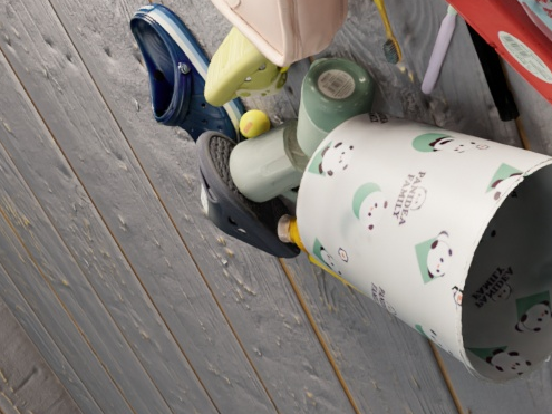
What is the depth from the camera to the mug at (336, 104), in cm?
117.5
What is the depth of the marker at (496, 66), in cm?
99.6
